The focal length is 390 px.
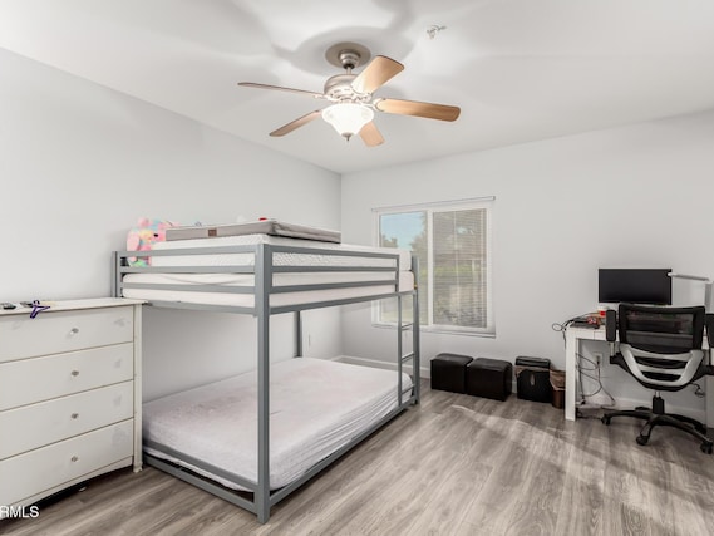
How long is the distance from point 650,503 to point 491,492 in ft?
2.63

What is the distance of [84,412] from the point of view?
2.10 meters

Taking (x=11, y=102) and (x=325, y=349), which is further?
(x=325, y=349)

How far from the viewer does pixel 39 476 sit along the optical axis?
193 centimetres

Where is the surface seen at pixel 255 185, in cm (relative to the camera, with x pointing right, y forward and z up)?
(-100, 381, 81)

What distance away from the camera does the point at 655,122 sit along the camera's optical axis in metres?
3.30

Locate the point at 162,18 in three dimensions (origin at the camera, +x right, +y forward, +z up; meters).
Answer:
(-0.95, 1.89, 1.22)

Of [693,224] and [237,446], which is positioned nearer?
[237,446]

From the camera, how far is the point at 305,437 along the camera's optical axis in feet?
7.50

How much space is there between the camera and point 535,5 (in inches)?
71.7

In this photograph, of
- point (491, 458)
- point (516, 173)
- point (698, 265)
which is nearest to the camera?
point (491, 458)

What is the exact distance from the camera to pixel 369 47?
2146 mm

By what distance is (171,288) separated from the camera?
7.65 feet

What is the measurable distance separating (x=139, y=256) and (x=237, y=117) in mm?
1368

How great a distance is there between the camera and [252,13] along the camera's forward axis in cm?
186

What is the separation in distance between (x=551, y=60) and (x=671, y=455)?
2.65 meters

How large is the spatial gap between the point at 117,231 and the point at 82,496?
1634mm

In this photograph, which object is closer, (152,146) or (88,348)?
(88,348)

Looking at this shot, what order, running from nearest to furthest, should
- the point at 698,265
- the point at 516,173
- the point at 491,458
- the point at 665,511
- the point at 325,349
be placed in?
the point at 665,511, the point at 491,458, the point at 698,265, the point at 516,173, the point at 325,349

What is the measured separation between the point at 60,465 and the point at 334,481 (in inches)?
57.5

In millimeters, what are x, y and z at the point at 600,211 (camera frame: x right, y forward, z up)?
(2187, 3534, 507)

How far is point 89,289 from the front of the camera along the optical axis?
101 inches

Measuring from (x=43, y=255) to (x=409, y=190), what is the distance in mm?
3430
